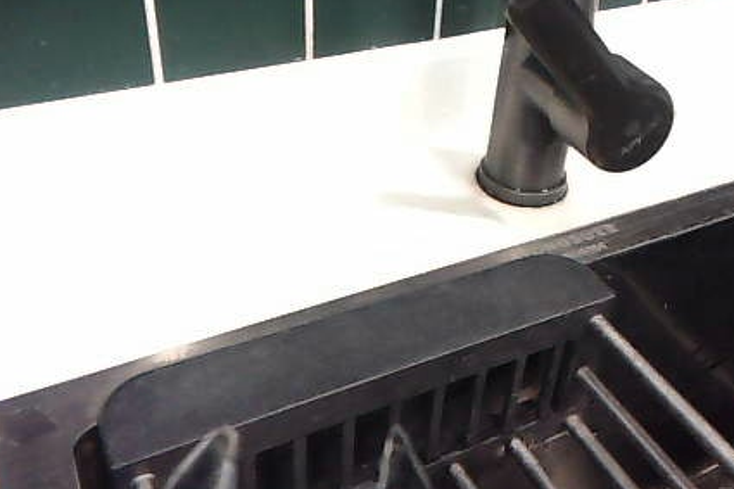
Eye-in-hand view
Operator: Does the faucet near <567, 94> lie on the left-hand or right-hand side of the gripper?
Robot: right
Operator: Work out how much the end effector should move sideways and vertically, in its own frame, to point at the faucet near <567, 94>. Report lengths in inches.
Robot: right: 3.2 and down: 2.2
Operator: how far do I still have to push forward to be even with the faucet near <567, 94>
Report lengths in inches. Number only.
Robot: 8.9
